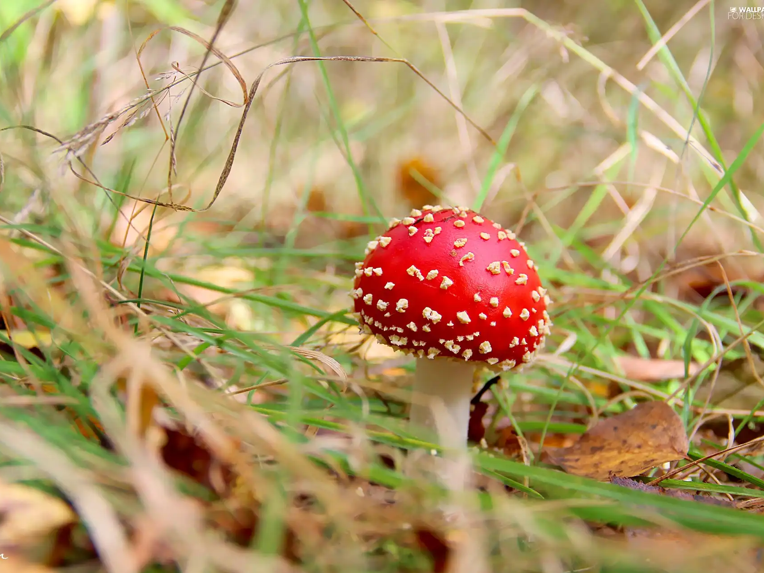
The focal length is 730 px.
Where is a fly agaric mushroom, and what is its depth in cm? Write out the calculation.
Pixel: (450, 306)
Edges: (429, 206), (464, 445)
Apparent size = √((464 − 429)² + (445 − 206)²) = 242 px
True size ≈ 8.4 cm
Depth = focal length × true size / apparent size = 730 × 8.4 / 242 = 25.3 cm
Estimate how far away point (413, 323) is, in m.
0.248
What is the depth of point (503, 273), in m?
0.254
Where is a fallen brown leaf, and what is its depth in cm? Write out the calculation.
Pixel: (626, 443)
Edges: (550, 461), (683, 427)
Apparent size = √((683 − 550)² + (461 − 427)²) = 137 px
True size ≈ 4.9 cm
Depth = focal length × true size / apparent size = 730 × 4.9 / 137 = 26.1 cm
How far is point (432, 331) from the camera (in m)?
0.248
